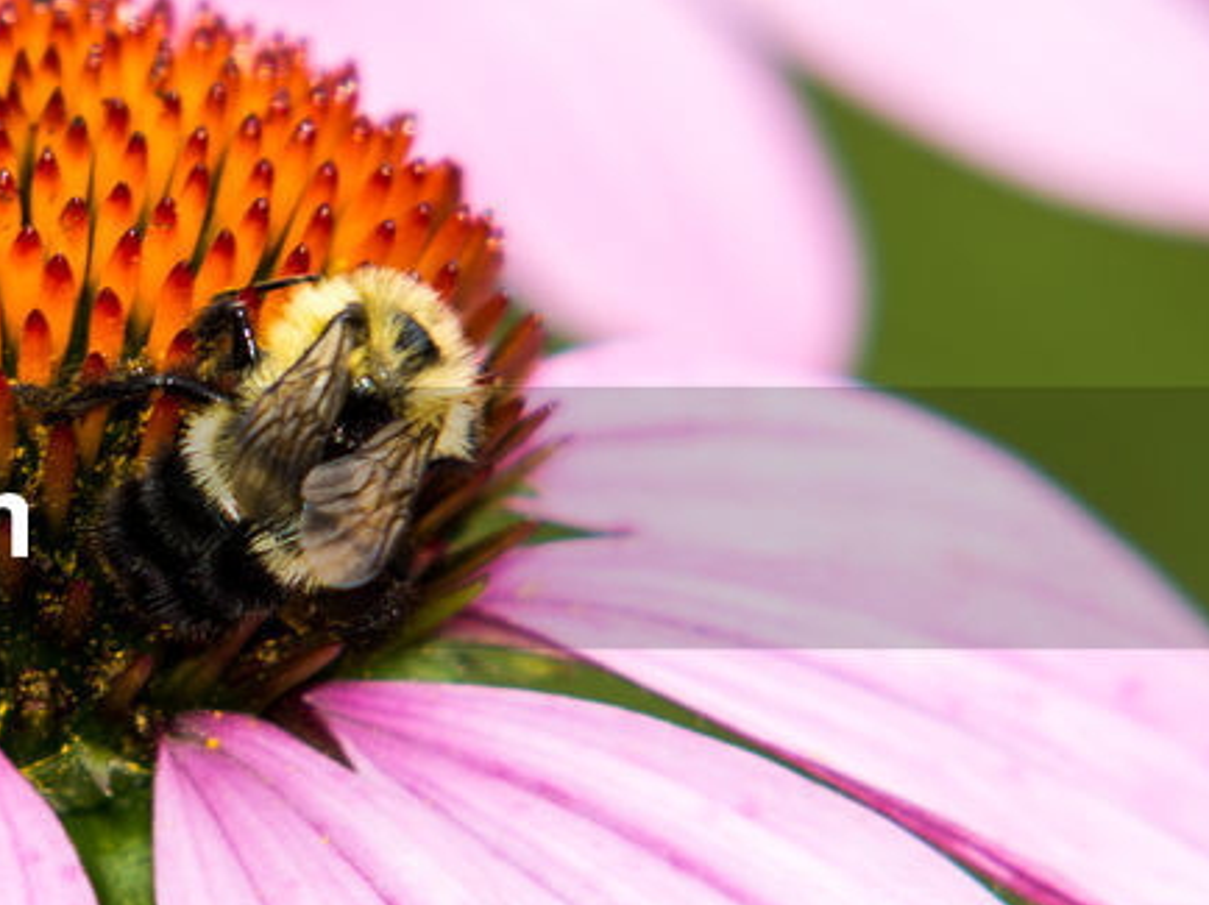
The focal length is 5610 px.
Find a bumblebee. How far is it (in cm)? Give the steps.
Position in the image: (291, 446)
Edge pixels: (129, 602), (444, 302)
Size in pixels = √((444 − 129)² + (602 − 302)²) = 435 px
Actual size ≈ 1.3 cm
Distance from the camera = focal length × actual size ÷ size in pixels = 5610 × 1.3 ÷ 435 = 16.8 cm
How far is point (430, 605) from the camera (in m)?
0.182
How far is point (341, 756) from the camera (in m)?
0.178
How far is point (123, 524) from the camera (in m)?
0.174
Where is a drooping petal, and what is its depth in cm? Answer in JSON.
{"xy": [1048, 739], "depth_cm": 17.7}
